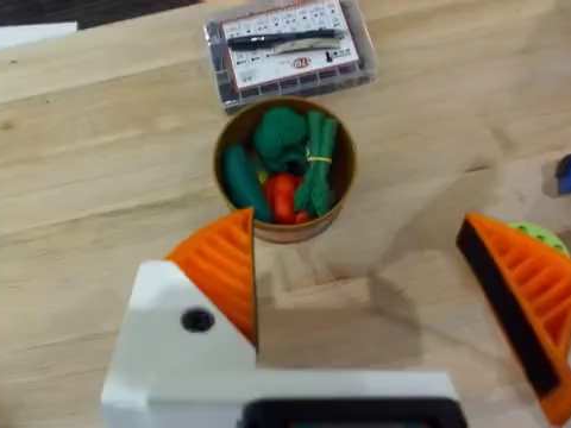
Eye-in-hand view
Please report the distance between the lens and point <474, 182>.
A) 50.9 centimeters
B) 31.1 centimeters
A
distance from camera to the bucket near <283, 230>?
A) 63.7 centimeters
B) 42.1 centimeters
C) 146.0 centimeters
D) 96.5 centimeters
B
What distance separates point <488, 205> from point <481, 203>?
0.7 centimeters
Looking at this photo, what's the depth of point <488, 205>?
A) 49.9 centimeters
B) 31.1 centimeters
A
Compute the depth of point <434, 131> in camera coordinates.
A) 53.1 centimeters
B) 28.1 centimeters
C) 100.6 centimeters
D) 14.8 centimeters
A
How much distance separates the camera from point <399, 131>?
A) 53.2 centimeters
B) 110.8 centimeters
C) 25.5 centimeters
A
